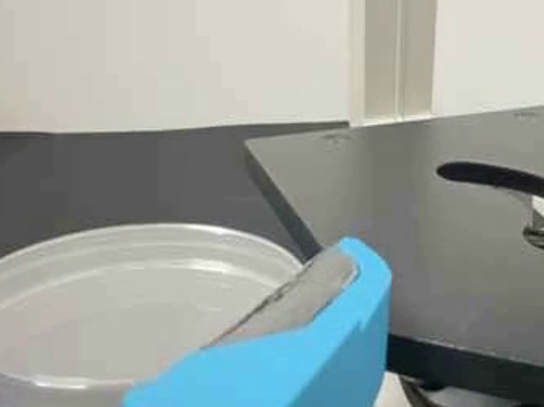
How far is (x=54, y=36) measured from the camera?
101.7cm

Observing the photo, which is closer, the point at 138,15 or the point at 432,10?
the point at 432,10

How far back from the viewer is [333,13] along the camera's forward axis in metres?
1.00

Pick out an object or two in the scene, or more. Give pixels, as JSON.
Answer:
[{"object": "petri dish", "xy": [124, 313]}]

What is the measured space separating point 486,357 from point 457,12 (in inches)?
24.93

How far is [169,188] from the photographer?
843 millimetres

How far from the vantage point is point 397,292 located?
0.658ft

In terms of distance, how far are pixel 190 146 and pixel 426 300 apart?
80.9 centimetres

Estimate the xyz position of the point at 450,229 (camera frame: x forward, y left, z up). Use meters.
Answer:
(0.239, -0.062, -0.009)

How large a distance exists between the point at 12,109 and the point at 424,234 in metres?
0.94

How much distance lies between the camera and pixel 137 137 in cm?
102.8

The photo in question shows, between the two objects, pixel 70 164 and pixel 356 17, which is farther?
pixel 70 164

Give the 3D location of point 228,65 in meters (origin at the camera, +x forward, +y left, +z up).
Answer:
(1.028, 0.062, 0.199)

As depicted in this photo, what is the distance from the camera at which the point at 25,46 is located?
40.34 inches

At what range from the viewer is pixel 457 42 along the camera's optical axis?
752mm

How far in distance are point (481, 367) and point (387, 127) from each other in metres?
0.20

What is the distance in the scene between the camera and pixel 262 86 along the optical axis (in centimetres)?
104.1
